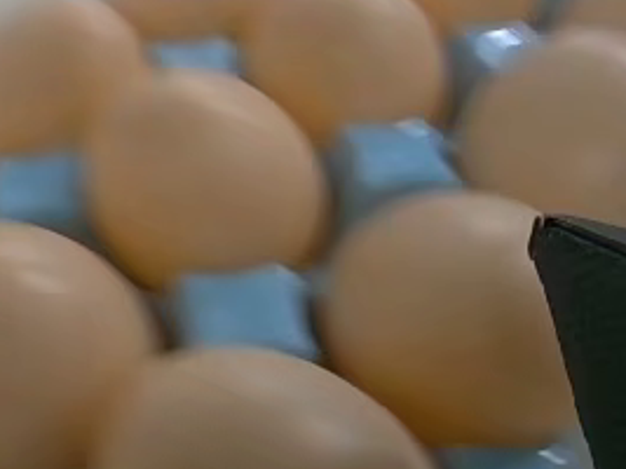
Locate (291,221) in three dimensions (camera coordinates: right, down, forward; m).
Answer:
(-0.004, -0.002, 0.164)

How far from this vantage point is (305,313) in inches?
6.09

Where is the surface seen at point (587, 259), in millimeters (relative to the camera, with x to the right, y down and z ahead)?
(27, 2, 98)

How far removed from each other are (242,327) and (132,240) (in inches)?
1.01

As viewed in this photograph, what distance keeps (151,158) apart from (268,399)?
0.060 m

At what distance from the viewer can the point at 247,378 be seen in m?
0.121

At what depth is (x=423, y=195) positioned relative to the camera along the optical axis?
17.8 cm

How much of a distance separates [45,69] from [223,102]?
0.144 feet

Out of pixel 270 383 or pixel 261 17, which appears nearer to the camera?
pixel 270 383

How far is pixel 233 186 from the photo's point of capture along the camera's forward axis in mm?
162

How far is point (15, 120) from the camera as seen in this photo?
0.184m

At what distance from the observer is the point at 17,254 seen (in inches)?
5.72

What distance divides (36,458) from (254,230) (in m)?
0.053

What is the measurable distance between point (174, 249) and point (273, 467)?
5.4cm

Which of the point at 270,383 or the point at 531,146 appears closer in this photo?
the point at 270,383

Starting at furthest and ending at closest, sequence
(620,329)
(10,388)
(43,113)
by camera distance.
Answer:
1. (43,113)
2. (10,388)
3. (620,329)

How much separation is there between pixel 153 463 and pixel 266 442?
0.014 m

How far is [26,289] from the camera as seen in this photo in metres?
0.140

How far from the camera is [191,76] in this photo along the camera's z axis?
0.173 metres

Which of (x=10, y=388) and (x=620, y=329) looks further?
(x=10, y=388)

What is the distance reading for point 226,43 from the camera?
0.699 ft

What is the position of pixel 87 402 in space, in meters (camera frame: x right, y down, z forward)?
(-0.033, 0.025, 0.135)

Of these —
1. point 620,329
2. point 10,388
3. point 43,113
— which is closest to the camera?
point 620,329
